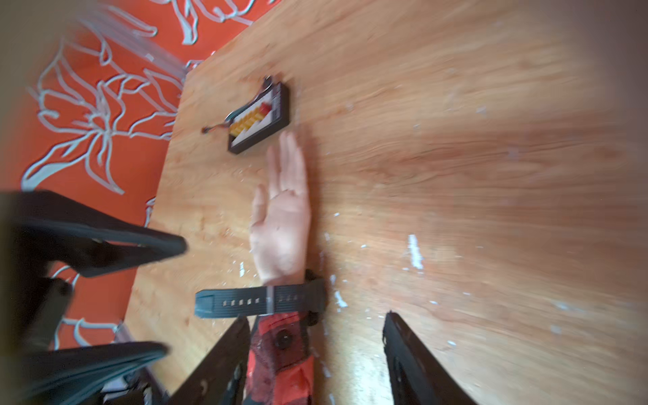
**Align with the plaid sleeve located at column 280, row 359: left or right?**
left

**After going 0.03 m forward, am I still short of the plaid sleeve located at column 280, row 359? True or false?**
true

